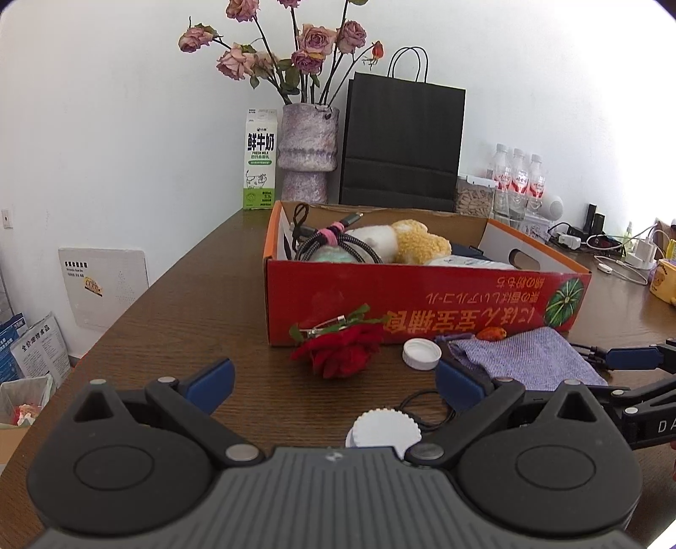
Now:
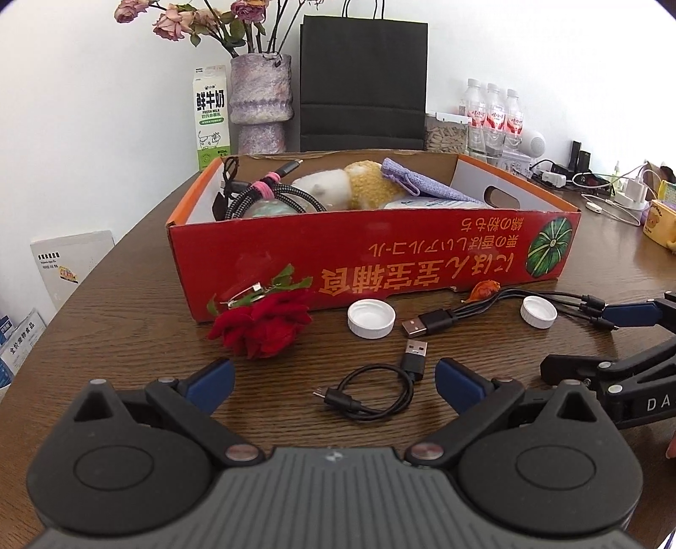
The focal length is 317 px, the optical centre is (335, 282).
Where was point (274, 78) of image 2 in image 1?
[323, 130]
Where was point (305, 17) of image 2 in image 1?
[356, 74]
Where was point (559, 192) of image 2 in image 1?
[574, 254]
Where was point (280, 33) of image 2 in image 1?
[333, 87]
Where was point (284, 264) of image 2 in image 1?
[359, 303]
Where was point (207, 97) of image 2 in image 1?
[258, 139]
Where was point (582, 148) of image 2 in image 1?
[597, 211]
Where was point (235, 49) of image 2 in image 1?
[289, 96]
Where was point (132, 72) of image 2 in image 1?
[185, 101]
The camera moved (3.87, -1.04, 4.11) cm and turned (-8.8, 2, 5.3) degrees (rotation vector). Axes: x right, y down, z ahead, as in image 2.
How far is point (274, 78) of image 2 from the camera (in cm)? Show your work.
Same point in image 1: (323, 130)
Lens distortion: too large to triangulate
Depth ≈ 50.8 cm
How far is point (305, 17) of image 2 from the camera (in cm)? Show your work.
Same point in image 1: (356, 74)
Lens distortion: too large to triangulate
Depth ≈ 45.5 cm
